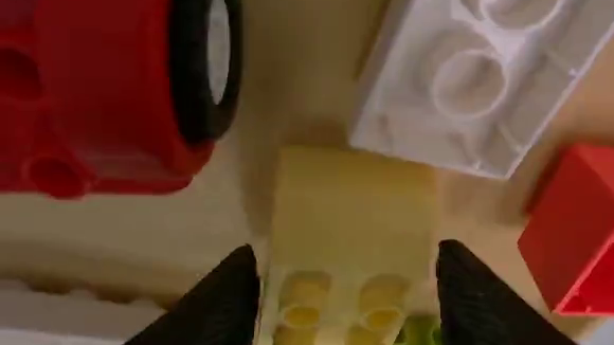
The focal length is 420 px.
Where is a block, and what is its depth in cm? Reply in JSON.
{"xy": [355, 218], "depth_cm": 7.8}
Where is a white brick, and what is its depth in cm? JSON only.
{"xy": [413, 112], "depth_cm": 7.4}
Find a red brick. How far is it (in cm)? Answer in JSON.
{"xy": [572, 218], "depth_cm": 8.5}
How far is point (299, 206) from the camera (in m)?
0.077
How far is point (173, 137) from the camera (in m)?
0.051
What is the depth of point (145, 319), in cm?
10.7
